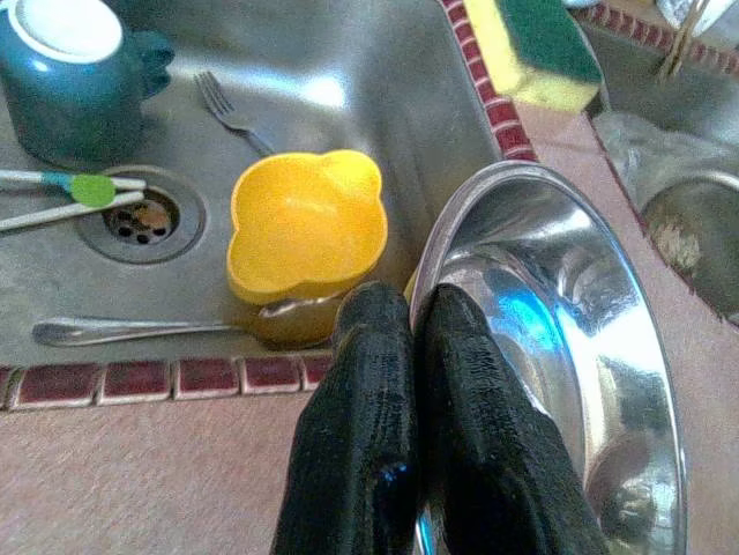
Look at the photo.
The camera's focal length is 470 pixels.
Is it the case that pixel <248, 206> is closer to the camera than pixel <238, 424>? No.
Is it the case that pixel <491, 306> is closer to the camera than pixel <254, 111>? Yes.
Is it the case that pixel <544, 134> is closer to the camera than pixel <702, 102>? Yes.
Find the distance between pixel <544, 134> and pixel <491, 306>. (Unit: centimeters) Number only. 16.6
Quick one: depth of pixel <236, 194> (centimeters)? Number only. 30.0
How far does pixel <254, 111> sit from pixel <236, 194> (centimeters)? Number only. 13.2
